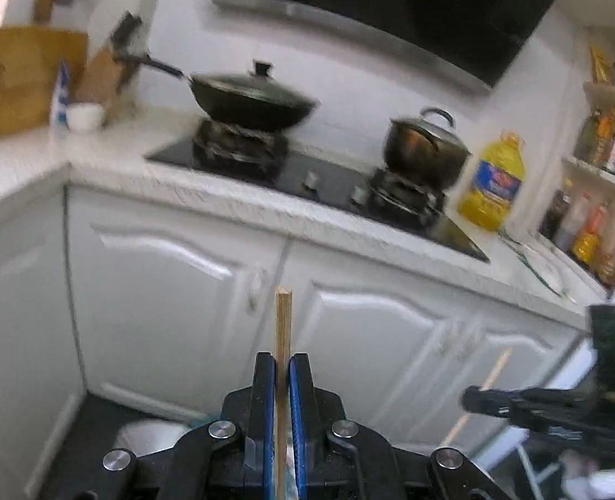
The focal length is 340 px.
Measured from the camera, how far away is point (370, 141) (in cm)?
107.2

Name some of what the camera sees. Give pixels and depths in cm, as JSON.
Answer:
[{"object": "yellow oil bottle", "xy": [492, 182], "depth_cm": 97.6}, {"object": "cutting board", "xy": [31, 81], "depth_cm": 54.0}, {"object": "L-shaped white counter", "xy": [229, 193], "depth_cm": 53.8}, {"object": "black wok", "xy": [253, 100], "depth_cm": 66.2}, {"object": "thin square wooden chopstick", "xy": [282, 331], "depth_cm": 12.7}, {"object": "steel pot", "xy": [426, 144], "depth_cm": 72.7}]

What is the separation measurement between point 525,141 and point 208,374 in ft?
4.343

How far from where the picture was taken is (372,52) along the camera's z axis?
0.933 m

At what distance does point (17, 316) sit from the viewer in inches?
16.92

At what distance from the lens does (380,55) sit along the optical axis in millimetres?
937

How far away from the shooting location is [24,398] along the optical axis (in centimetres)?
45.9

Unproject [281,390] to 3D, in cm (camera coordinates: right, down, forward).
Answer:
(-0.9, 5.0, 11.3)

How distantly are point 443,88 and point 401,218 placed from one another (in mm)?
599

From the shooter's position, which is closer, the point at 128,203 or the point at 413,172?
the point at 128,203

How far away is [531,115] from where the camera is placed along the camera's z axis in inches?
39.14

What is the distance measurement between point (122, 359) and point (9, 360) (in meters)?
0.342

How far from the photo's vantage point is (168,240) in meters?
0.590

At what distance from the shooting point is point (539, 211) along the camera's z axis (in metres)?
1.150

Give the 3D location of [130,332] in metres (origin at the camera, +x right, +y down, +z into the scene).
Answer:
(-0.406, 0.185, 0.688)

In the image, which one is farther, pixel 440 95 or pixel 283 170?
pixel 440 95

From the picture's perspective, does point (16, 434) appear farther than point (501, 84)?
No

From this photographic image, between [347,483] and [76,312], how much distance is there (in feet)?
2.697
